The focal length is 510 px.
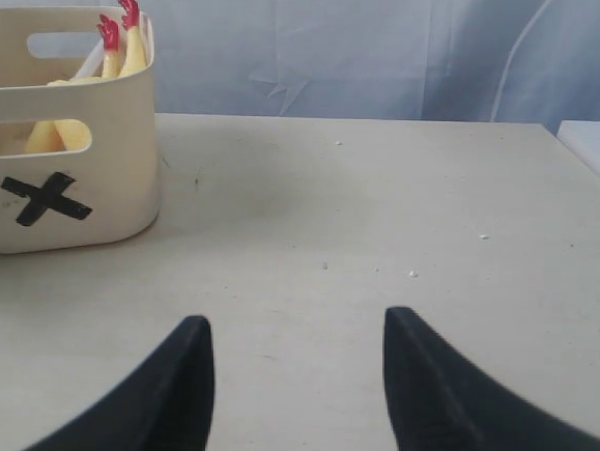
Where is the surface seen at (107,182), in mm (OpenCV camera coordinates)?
(-148, -33, 390)

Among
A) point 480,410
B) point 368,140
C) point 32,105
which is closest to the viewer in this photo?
point 480,410

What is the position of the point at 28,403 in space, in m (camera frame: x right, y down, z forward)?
(-0.160, 0.105, 0.305)

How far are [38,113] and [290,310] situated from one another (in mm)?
221

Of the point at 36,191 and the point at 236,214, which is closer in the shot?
the point at 36,191

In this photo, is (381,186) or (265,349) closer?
(265,349)

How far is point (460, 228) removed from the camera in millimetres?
482

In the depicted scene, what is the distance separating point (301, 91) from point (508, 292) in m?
0.483

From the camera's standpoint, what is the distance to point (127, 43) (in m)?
0.480

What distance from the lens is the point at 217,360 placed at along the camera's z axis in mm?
338

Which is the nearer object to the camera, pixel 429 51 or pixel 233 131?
pixel 233 131

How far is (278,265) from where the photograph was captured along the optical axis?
0.421 metres

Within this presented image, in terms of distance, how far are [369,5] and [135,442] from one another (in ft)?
2.388

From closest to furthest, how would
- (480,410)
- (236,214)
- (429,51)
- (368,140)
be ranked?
1. (480,410)
2. (236,214)
3. (368,140)
4. (429,51)

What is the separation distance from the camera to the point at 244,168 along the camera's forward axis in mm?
556

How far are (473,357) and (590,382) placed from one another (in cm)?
7.4

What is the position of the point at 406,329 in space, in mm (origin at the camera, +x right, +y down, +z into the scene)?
(22, 21, 105)

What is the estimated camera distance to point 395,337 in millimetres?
108

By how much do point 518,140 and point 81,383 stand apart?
0.572 metres

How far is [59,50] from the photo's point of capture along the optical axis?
2.448ft

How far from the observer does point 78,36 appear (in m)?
0.734

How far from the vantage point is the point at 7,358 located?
33.0cm

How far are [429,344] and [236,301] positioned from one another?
29.7 centimetres
